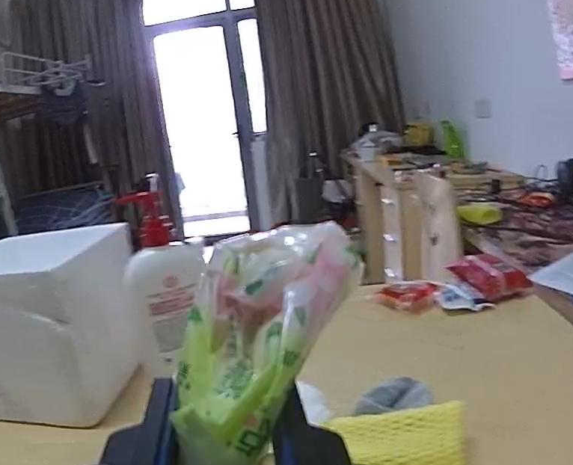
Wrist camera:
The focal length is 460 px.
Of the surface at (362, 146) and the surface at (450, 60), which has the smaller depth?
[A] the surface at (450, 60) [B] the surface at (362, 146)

A

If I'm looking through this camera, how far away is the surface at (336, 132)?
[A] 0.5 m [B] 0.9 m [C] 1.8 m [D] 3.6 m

D

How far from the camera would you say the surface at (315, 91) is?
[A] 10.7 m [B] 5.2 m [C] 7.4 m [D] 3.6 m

D

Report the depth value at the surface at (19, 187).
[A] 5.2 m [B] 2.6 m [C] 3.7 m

C

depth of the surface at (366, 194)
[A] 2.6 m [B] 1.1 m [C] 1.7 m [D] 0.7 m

A

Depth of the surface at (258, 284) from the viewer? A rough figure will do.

0.1 m

